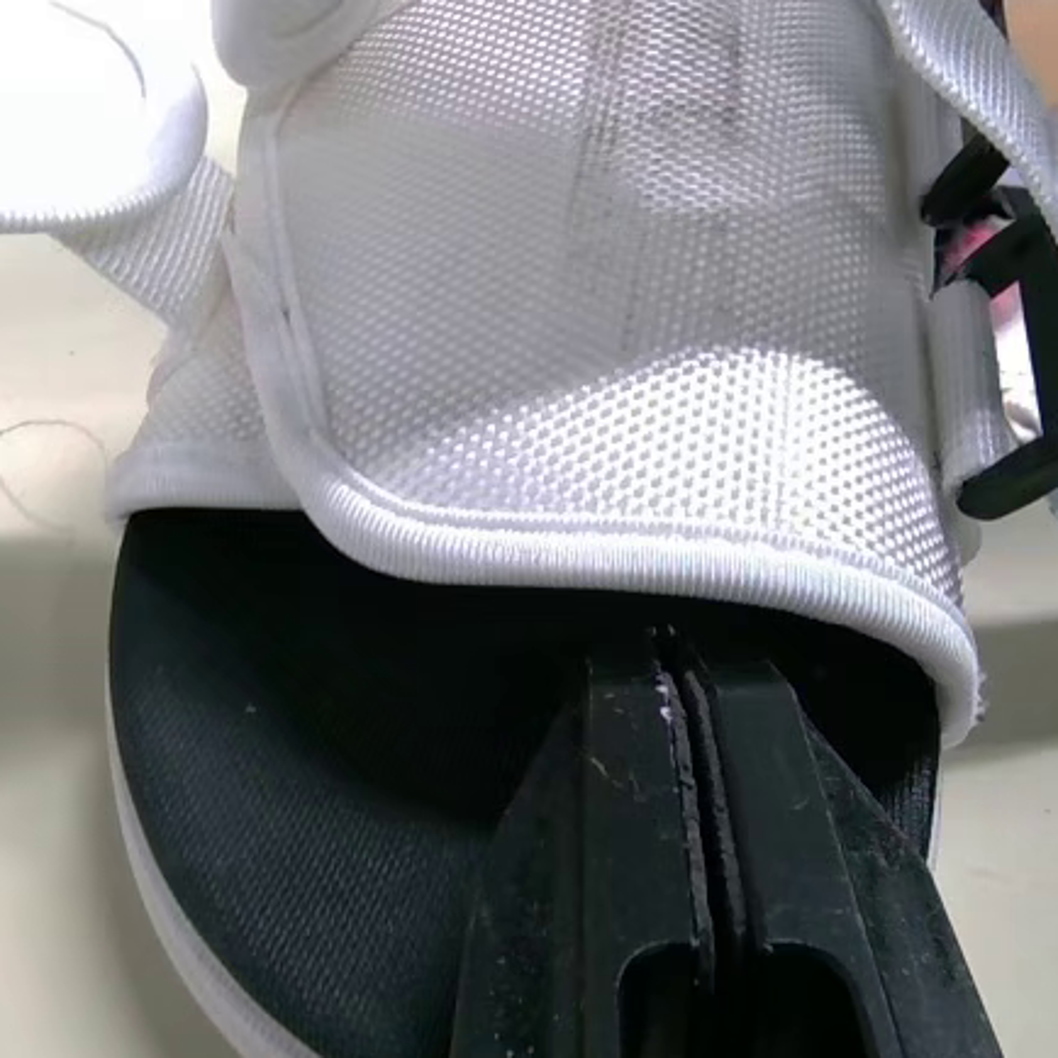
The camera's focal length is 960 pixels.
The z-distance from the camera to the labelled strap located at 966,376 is 3.8 inches.
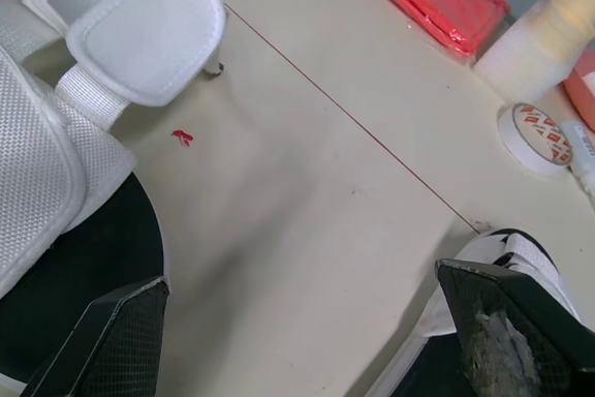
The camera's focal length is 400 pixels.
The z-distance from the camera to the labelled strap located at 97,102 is 5.9 inches.
